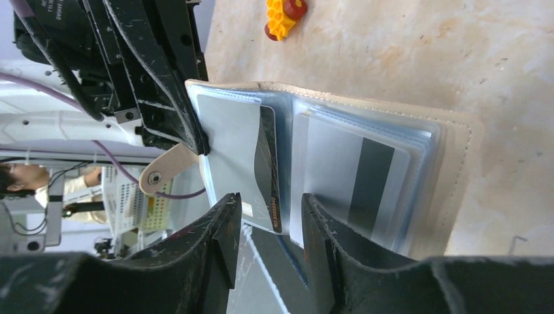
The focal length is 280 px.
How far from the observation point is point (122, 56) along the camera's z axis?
0.197 meters

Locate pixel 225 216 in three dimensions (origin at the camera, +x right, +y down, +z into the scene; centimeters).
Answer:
(-1.9, 2.1, 10.5)

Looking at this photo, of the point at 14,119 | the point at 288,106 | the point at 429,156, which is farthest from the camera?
the point at 14,119

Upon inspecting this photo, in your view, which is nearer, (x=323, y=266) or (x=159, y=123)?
(x=323, y=266)

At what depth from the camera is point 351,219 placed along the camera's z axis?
0.134 m

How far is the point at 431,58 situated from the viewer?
20.9 cm

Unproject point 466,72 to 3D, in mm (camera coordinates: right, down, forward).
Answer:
(127, -58, 188)

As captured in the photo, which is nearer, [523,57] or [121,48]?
[523,57]

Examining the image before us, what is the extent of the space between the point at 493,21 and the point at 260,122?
6.40 inches

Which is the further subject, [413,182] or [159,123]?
[159,123]

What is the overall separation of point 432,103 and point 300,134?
0.418ft

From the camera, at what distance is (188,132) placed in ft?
0.573

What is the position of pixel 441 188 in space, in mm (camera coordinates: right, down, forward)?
(61, 11, 104)

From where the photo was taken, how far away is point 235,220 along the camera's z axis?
12.2 centimetres

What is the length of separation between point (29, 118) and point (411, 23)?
48.1 cm

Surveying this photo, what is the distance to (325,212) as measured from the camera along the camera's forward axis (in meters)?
0.110

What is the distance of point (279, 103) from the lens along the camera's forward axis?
0.139 m

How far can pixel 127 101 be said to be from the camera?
226 mm

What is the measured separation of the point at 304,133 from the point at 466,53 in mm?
139

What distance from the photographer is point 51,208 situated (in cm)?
72.3

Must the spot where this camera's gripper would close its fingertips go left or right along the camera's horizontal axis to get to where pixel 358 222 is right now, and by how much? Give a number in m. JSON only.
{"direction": "right", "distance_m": 0.042}

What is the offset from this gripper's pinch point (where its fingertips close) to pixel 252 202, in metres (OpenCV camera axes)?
(-0.012, 0.007, 0.030)

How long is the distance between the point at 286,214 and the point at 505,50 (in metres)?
0.167

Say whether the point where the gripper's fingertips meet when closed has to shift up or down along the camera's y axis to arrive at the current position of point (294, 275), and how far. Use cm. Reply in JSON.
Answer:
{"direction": "down", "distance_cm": 11.8}

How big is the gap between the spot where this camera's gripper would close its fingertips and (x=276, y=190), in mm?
16

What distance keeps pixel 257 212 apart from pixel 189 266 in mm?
119

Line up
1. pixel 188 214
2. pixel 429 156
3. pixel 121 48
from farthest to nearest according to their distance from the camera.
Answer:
pixel 188 214 > pixel 121 48 > pixel 429 156
